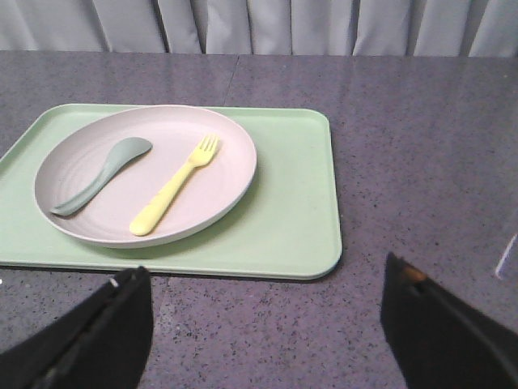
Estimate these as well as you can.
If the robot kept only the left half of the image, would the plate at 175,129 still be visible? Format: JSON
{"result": "yes"}

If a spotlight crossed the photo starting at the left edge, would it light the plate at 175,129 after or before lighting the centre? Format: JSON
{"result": "before"}

